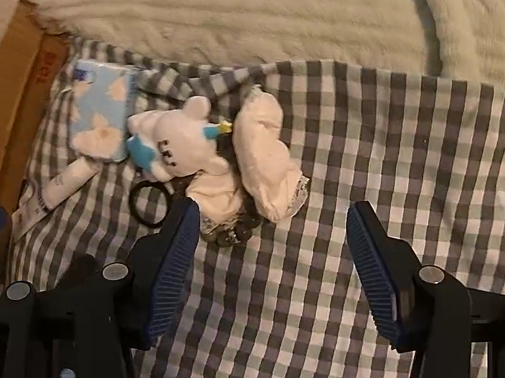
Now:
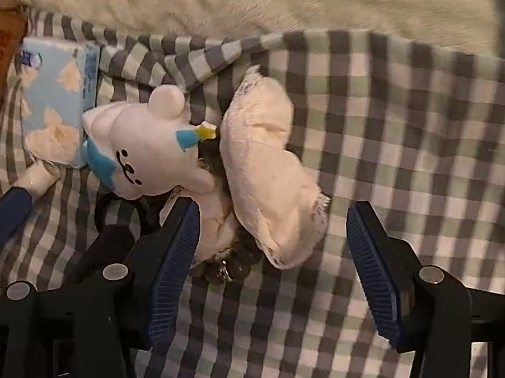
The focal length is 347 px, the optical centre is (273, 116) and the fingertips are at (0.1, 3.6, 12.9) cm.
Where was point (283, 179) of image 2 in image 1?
[276, 156]
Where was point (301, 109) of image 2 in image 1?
[288, 116]
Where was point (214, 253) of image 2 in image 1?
[225, 218]
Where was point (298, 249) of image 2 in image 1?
[286, 213]
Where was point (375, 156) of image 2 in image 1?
[341, 147]
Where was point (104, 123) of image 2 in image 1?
[150, 122]
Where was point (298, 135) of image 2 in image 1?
[286, 134]
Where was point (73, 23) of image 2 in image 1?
[116, 50]
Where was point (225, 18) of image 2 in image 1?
[235, 52]
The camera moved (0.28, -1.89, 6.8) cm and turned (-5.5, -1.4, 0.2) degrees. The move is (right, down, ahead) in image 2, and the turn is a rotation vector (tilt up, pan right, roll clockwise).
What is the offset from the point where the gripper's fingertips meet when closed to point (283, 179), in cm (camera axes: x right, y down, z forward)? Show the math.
In image 1: (276, 156)
Lens distortion: small
Without the rotation = (276, 156) rotated by (5.5, 1.4, -0.2) degrees = (285, 123)
Shift in y = 123 - 179 = -56 px
Pixels from centre = 123 - 116 = 7 px
Depth = (focal length * move down - pixels from centre * move ahead) / shift = (347 * (-1.89) - 7 * 6.8) / (-56) = (-655.83 - 47.6) / (-56) = -703.43 / (-56) = 12.6 cm
Right of the camera = (x - centre x) * depth / focal length = (283 - 273) * 12.6 / 347 = 0.4 cm
Down from the camera = (y - centre y) * depth / focal length = (179 - 116) * 12.6 / 347 = 2.3 cm
From the fingertips = (right, down, depth) - fingertips = (0.4, 2.3, 12.6) - (0.1, 3.6, 12.9) = (0.3, -1.3, -0.3) cm
Between the fingers? maybe
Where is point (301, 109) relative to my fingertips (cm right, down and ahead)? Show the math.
In image 1: (288, 116)
Lens distortion: small
Without the rotation = (288, 116) rotated by (5.5, 1.4, -0.2) degrees = (297, 82)
Shift in y = 82 - 109 = -27 px
Pixels from centre = 82 - 116 = -34 px
Depth = (focal length * move down - pixels from centre * move ahead) / shift = (347 * (-1.89) - (-34) * 6.8) / (-27) = (-655.83 - (-231.2)) / (-27) = -424.63 / (-27) = 15.7 cm
Right of the camera = (x - centre x) * depth / focal length = (301 - 273) * 15.7 / 347 = 1.3 cm
Down from the camera = (y - centre y) * depth / focal length = (109 - 116) * 15.7 / 347 = -0.3 cm
From the fingertips = (right, down, depth) - fingertips = (1.3, -0.3, 15.7) - (0.1, 3.6, 12.9) = (1.2, -3.9, 2.8) cm
Between the fingers? no
